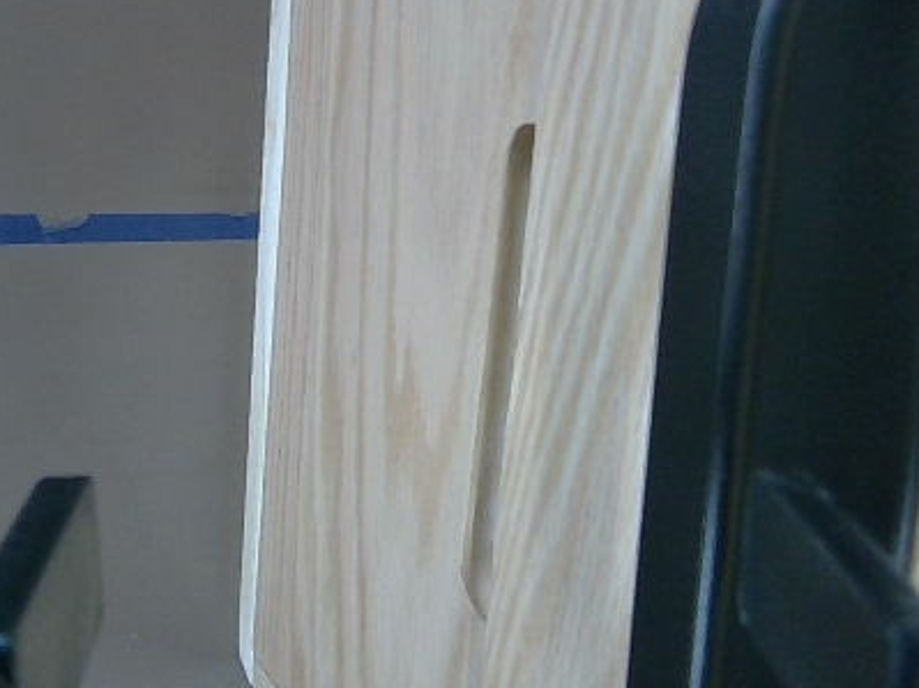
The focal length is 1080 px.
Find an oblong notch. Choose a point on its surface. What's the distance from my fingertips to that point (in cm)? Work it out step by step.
Where the fingertips would meet: pixel (419, 504), depth ≈ 15.9 cm
Oblong notch: pixel (496, 364), depth ≈ 25.0 cm
Ahead = object depth − fingertip depth = 25.0 − 15.9 = 9.1 cm
Right of the fingertips ≈ 2.4 cm
Down from the fingertips ≈ -1.0 cm
Straight-line distance = √(ahead² + right² + down²) = √(9.1² + 2.4² + (-1.0)²) = 9.5 cm
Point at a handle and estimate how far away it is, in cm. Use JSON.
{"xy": [784, 272], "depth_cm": 14.0}
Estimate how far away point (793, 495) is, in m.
0.13
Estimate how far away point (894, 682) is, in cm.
10.5
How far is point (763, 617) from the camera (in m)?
0.14
